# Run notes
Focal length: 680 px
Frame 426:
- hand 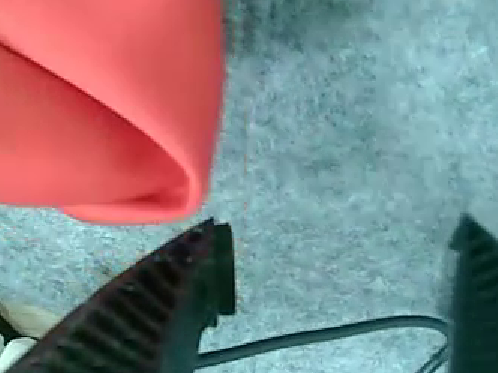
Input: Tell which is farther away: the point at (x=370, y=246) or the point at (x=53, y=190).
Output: The point at (x=370, y=246), it's more distant.
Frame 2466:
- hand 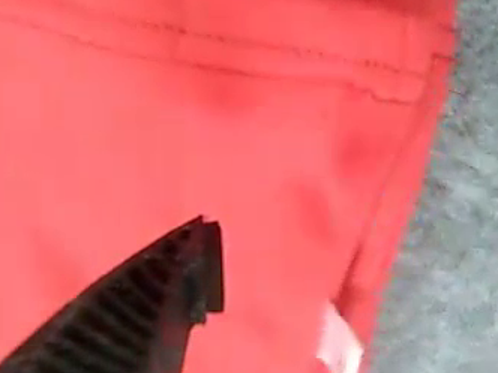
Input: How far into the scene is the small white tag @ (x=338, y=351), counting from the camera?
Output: Somewhere near 19.3cm.
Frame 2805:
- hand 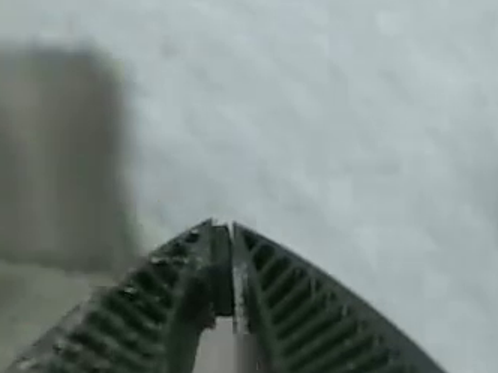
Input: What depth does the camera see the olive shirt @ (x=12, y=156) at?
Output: Its depth is about 23.4cm.
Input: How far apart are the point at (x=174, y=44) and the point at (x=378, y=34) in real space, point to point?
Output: Approximately 7.6cm.
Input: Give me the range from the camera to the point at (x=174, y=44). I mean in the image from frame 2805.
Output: Somewhere near 25.3cm.
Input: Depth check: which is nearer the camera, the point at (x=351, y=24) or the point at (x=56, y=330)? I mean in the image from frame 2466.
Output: That's the point at (x=56, y=330).
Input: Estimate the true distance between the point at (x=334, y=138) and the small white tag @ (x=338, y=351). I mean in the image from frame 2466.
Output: It's about 6.8cm.
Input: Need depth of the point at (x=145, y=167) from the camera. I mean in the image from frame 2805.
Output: 25.3cm from the camera.
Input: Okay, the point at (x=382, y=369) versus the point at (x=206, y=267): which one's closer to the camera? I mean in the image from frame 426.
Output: Should be the point at (x=206, y=267).
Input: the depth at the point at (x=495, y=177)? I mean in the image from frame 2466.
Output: About 16.2cm from the camera.
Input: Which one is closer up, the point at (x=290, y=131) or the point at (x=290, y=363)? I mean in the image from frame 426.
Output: The point at (x=290, y=131).
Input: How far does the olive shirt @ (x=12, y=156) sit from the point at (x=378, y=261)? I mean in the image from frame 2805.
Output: Roughly 13.4cm in a straight line.
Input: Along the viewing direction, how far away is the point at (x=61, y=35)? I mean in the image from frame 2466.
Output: It's about 15.7cm away.
